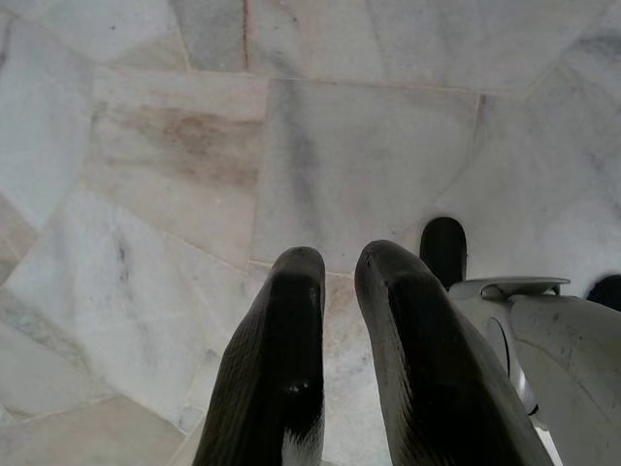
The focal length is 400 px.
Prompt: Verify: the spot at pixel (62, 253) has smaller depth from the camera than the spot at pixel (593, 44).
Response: no

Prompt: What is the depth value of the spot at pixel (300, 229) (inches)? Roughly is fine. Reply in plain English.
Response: It's about 27 inches away.

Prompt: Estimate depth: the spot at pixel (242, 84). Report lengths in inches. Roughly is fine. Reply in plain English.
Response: About 28 inches from the camera.

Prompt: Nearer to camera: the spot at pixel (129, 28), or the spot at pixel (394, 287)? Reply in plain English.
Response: It's the spot at pixel (394, 287).

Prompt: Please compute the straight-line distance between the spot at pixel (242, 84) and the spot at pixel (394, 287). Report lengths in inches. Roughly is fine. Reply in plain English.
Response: Close to 27 inches.

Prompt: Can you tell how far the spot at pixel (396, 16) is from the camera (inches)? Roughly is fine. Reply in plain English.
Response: Estimated at 26 inches.

